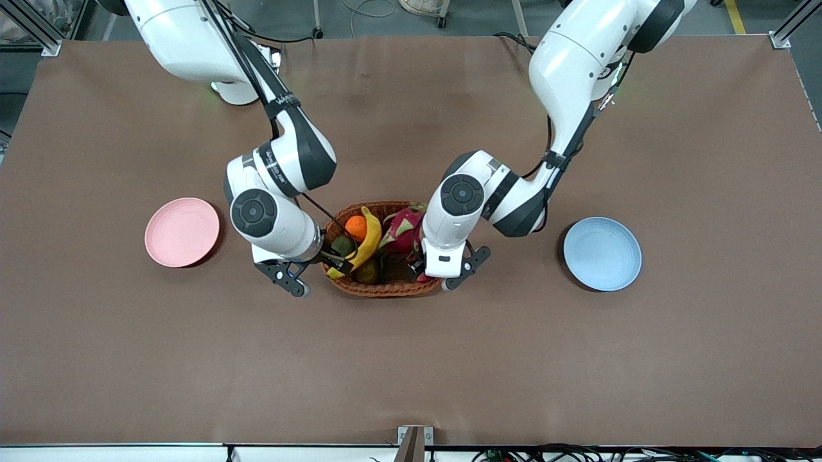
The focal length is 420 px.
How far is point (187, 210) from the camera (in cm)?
116.7
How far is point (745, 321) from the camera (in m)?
1.04
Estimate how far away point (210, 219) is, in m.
1.15
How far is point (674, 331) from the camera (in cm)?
103.8
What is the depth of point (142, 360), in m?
1.03
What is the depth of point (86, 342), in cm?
104.8
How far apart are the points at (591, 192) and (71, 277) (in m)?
1.40
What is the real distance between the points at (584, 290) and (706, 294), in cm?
30.5
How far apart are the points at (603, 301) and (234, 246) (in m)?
0.97
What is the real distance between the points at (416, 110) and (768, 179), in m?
1.00
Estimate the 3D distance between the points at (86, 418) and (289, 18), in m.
2.24
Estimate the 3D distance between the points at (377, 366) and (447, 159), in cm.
59.8
